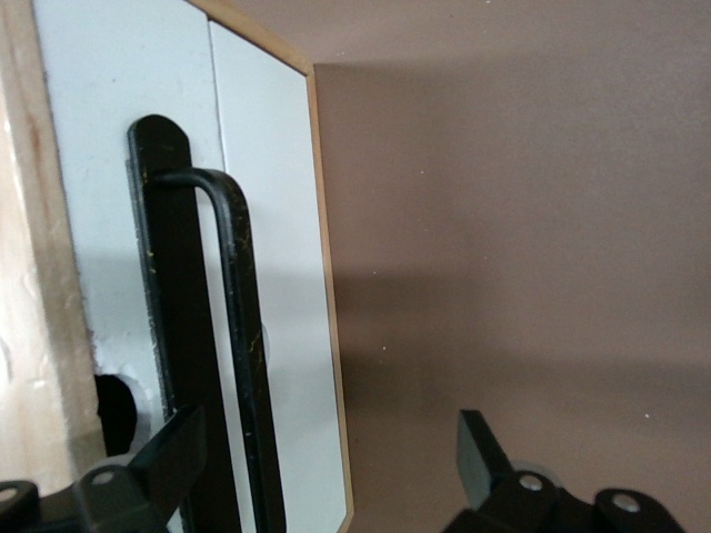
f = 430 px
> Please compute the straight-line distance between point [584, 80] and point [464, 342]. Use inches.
6.9
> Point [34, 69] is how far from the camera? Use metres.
0.120
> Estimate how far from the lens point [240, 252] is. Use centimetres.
15.3
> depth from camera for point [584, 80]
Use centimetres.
24.7
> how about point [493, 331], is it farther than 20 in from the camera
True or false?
false
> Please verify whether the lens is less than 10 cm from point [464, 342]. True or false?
false
